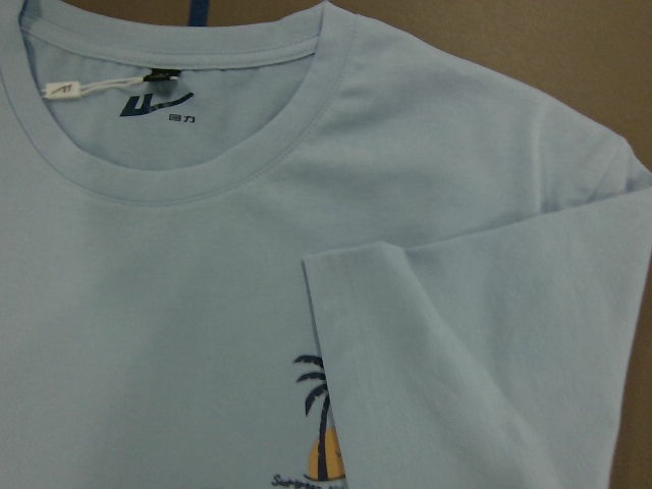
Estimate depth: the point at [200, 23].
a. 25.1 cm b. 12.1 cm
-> a. 25.1 cm
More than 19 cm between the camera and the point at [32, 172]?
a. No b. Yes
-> b. Yes
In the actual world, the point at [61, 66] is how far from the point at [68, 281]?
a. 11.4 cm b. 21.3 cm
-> a. 11.4 cm
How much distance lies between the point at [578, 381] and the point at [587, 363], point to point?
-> 1.0 cm
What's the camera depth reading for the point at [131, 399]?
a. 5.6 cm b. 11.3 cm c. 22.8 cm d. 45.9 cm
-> c. 22.8 cm
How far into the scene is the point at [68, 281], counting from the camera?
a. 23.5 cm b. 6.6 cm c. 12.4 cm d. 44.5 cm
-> a. 23.5 cm
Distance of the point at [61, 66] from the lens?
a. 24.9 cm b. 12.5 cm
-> a. 24.9 cm
